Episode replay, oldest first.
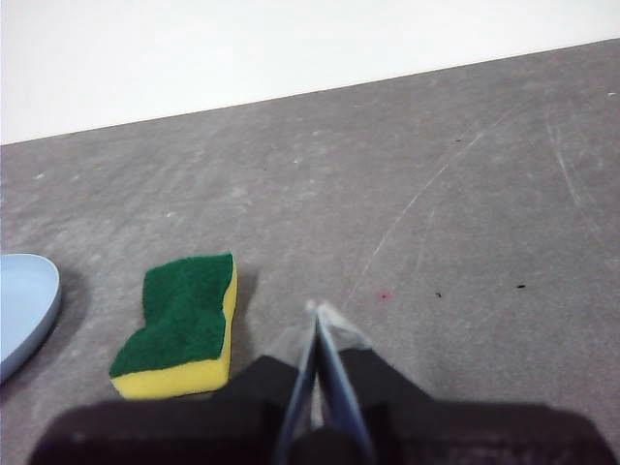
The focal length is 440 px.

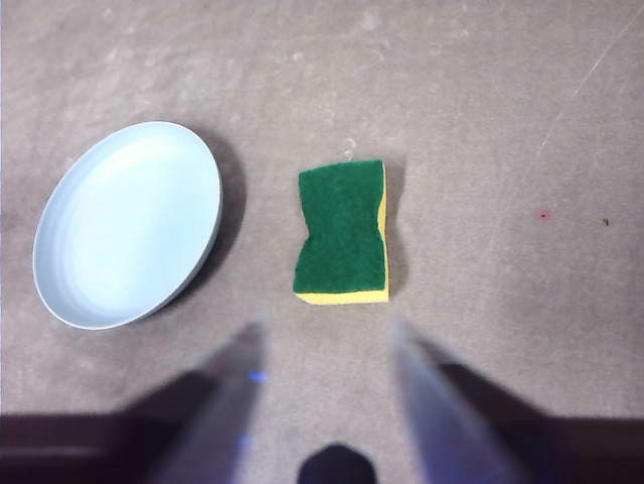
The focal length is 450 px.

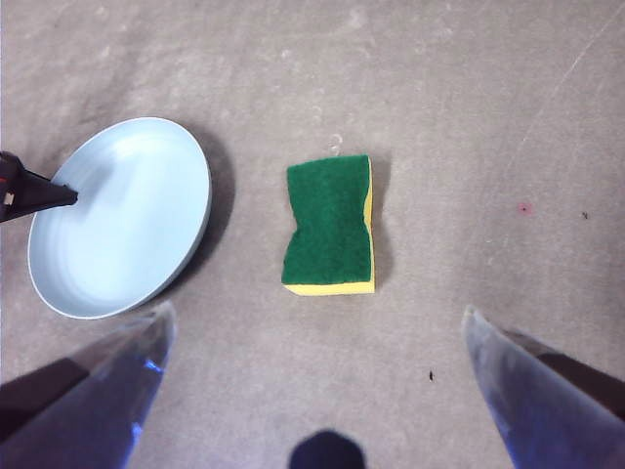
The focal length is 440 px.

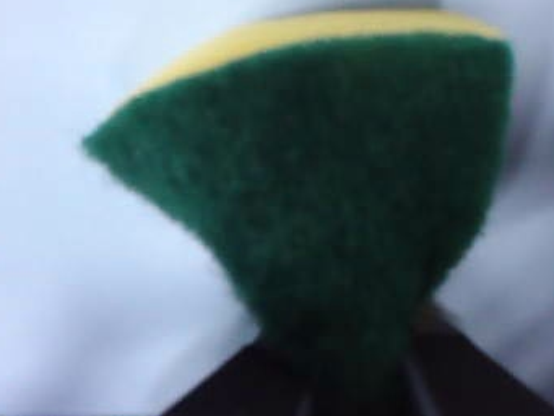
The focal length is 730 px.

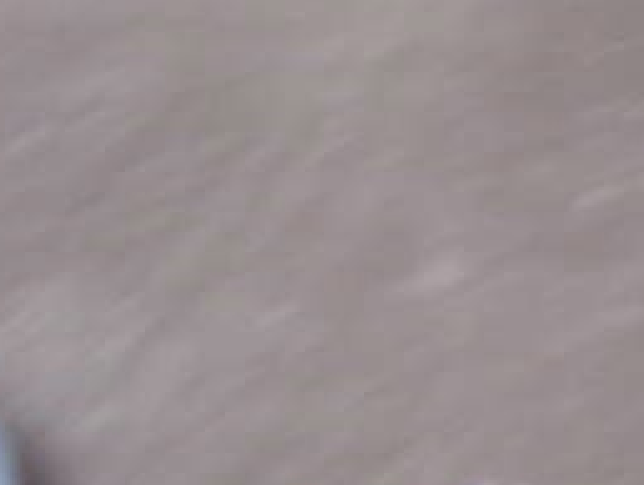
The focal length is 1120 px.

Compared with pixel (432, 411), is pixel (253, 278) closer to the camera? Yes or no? No.
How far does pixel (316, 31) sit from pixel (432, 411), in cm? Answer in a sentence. That's roughly 35.8 cm.
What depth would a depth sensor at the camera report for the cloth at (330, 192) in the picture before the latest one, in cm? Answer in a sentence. It's roughly 9.3 cm from the lens.
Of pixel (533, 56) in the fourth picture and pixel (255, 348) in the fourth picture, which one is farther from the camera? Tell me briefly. Pixel (533, 56) in the fourth picture, by depth.
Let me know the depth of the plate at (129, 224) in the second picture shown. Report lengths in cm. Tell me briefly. Approximately 43.1 cm.
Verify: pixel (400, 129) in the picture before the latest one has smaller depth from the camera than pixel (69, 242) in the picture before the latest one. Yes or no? Yes.
